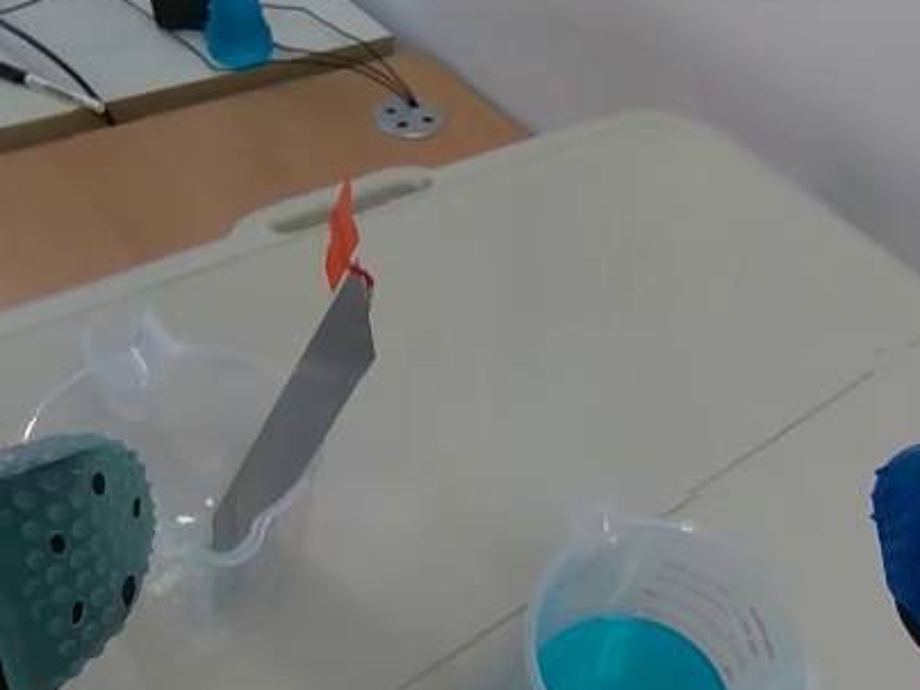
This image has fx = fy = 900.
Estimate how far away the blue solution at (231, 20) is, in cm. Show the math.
Physical size ≈ 5.7 cm
Edge pixels: (208, 20), (265, 20)
Size in the image = 265 − 208 = 57 px
Distance from the camera = focal length × physical size / size in the image = 900 × 5.7 / 57 = 90.0 cm
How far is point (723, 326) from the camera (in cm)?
50.4
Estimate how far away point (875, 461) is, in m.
0.460
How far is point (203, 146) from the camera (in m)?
0.868
